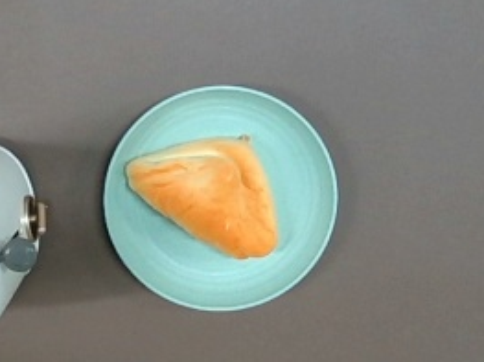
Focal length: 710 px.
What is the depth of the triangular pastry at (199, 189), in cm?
60.3
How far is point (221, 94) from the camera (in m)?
0.60
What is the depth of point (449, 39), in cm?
60.0
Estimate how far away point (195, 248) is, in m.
0.64
